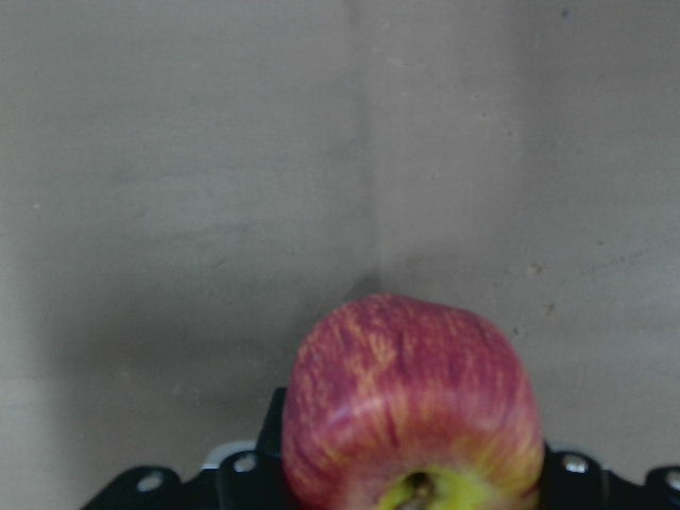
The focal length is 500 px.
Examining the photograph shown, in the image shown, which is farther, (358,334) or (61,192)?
(61,192)

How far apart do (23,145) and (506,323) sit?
6.51 inches

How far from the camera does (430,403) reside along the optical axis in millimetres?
102

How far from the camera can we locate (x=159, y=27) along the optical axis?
147 millimetres

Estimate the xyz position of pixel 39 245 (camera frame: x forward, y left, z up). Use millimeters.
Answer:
(161, 101, 3)

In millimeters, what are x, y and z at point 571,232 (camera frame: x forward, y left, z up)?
(161, -72, 8)

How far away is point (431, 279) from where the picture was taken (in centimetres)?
16.4

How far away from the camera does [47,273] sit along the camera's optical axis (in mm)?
163

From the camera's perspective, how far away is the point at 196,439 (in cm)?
17.5

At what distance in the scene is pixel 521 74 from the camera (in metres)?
0.151

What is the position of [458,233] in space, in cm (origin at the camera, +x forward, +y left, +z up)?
(16.1, -3.5, 0.7)

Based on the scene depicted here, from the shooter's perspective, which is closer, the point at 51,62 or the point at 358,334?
the point at 358,334

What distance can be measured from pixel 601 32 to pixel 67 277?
0.185 m

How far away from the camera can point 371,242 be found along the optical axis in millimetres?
161

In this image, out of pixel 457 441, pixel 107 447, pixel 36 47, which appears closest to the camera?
pixel 457 441

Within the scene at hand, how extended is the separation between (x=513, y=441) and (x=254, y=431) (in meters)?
0.100

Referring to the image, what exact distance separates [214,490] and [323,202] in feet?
0.289

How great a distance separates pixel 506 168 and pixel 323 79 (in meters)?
0.063

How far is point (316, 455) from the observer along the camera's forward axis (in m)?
0.103

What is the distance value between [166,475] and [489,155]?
0.409ft

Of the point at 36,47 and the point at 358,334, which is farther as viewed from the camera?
the point at 36,47

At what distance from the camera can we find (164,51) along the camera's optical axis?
0.489 feet

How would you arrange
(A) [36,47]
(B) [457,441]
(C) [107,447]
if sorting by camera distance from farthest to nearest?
1. (C) [107,447]
2. (A) [36,47]
3. (B) [457,441]
